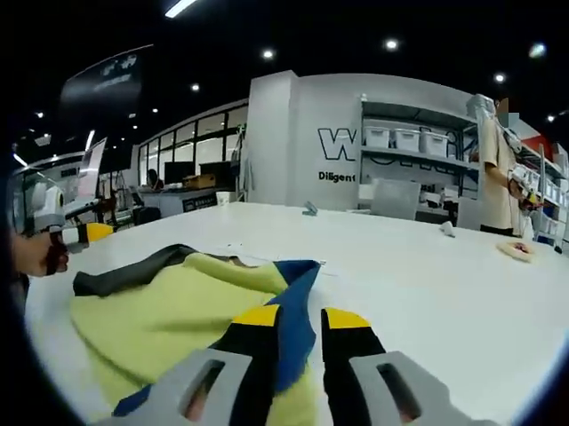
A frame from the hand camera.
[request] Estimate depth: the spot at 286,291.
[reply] 0.21 metres
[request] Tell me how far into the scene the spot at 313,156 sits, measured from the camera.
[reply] 2.56 metres
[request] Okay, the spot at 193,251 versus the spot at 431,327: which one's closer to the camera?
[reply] The spot at 431,327
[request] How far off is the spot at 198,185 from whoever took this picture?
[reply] 2.09 metres
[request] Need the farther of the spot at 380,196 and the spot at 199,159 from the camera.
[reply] The spot at 199,159
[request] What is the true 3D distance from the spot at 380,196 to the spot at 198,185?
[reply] 2.09 metres
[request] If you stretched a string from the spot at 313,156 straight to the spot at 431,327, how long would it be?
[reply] 2.63 metres
